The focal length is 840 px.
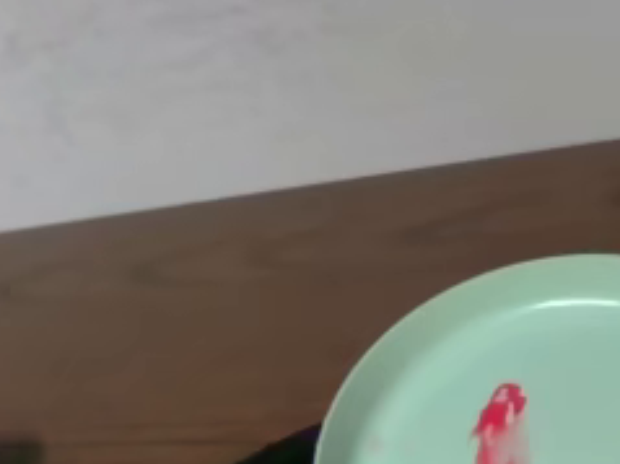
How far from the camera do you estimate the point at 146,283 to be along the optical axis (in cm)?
57.4

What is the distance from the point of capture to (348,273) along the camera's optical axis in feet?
1.677

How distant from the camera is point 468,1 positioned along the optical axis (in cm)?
55.6

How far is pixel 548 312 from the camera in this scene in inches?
13.21

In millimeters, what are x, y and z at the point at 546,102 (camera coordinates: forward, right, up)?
(574, 164, 90)

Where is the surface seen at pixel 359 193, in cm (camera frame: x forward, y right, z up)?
(61.0, 3.8, 2.7)

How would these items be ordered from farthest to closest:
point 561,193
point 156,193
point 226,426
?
point 156,193 > point 561,193 > point 226,426

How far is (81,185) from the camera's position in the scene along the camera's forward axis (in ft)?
2.273

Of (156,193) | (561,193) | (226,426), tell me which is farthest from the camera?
(156,193)

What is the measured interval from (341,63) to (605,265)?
0.308 meters

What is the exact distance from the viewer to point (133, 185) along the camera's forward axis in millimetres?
682

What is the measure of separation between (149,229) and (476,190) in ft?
0.823

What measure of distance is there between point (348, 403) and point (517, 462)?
2.69 inches

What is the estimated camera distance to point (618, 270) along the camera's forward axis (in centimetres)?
33.1

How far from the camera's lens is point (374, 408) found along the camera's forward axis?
0.323 m

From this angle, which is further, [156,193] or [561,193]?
[156,193]

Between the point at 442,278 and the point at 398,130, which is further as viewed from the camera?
the point at 398,130

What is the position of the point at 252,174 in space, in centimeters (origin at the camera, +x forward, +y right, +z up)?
(65.3, -4.0, 4.2)

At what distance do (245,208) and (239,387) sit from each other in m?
0.228

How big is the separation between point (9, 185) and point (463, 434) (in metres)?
0.509

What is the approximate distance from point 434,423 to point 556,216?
8.95 inches

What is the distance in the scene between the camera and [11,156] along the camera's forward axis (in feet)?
2.282
